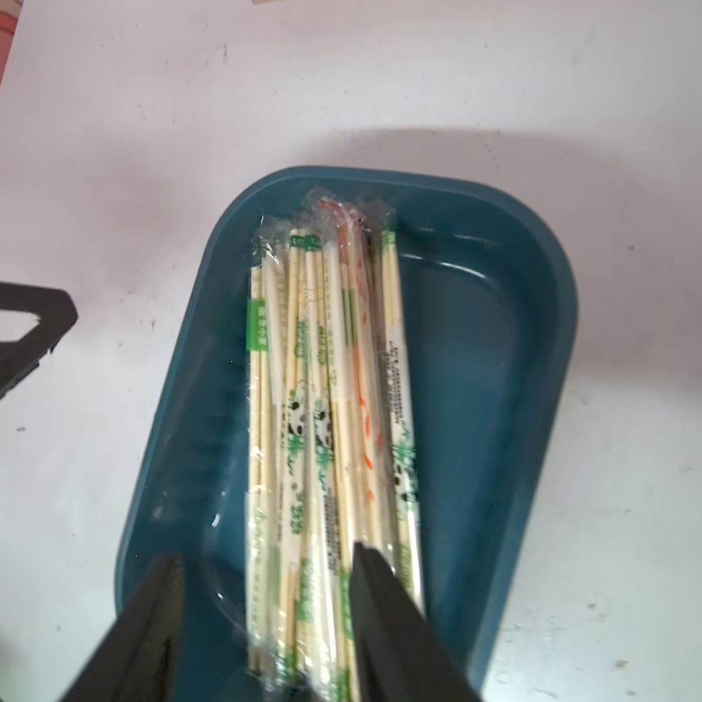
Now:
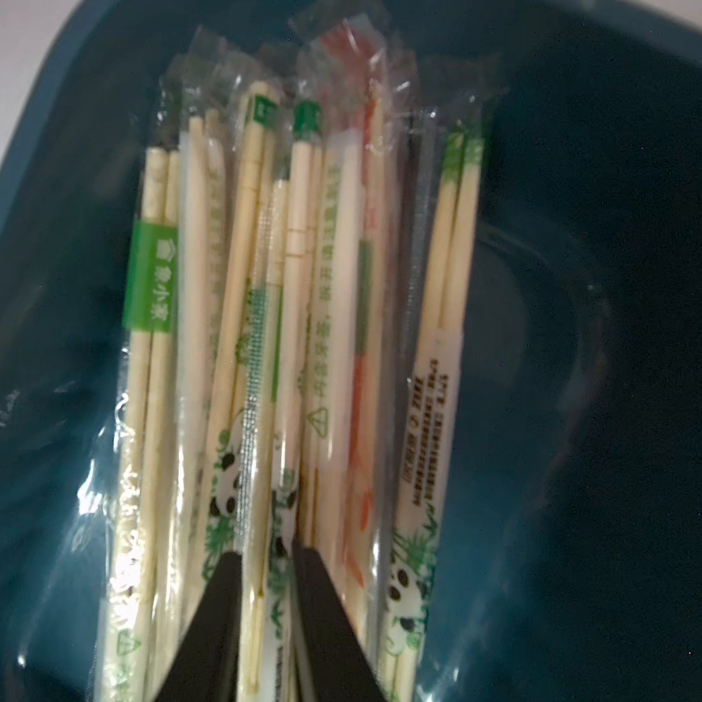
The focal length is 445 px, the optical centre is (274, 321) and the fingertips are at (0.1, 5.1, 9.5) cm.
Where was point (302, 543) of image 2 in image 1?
[331, 440]
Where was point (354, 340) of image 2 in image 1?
[344, 336]
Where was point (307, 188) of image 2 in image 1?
[314, 270]
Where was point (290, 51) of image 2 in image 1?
[304, 213]
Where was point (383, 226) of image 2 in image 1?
[357, 279]
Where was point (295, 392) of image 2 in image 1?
[319, 365]
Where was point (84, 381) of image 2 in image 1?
[233, 385]
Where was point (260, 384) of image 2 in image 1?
[307, 365]
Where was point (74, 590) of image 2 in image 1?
[234, 493]
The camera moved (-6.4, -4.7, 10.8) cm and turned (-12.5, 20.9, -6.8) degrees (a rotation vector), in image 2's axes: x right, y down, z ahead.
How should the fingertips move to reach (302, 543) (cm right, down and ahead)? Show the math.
Match in image 1: (331, 440)
Lens distortion: small
Without the rotation = (331, 440) rotated by (12.5, -20.9, 6.8) degrees = (158, 337)
Shift in y = 337 - 543 = -206 px
Pixels from centre = 337 - 321 = 16 px
Depth = (focal length × move down - pixels from centre × move ahead) / shift = (445 × (-4.7) - 16 × 10.8) / (-206) = (-2091.5 - 172.8) / (-206) = -2264.3 / (-206) = 11.0 cm
Right of the camera ≈ 0.7 cm
Down from the camera ≈ 5.1 cm
Offset = (right, down, depth) - fingertips = (0.7, 5.1, 11.0) - (0.1, 5.1, 9.5) = (0.6, 0.0, 1.5) cm
Would closing now pinch that exact spot? maybe
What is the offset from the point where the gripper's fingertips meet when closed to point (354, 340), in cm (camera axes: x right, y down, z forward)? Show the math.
Match in image 1: (344, 336)
Lens distortion: small
Without the rotation = (344, 336) rotated by (12.5, -20.9, 6.8) degrees = (183, 235)
Shift in x = 183 - 354 = -171 px
Pixels from centre = 183 - 274 = -91 px
Depth = (focal length × move right - pixels from centre × move ahead) / shift = (445 × (-6.4) - (-91) × 10.8) / (-171) = (-2848 - (-982.8)) / (-171) = -1865.2 / (-171) = 10.9 cm
Right of the camera = (x - centre x) × depth / focal length = (354 - 274) × 10.9 / 445 = 2.0 cm
Down from the camera = (y - centre y) × depth / focal length = (340 - 321) × 10.9 / 445 = 0.5 cm
Offset = (right, down, depth) - fingertips = (2.0, 0.5, 10.9) - (0.1, 5.1, 9.5) = (1.9, -4.6, 1.4) cm
Would closing now pinch that exact spot? no
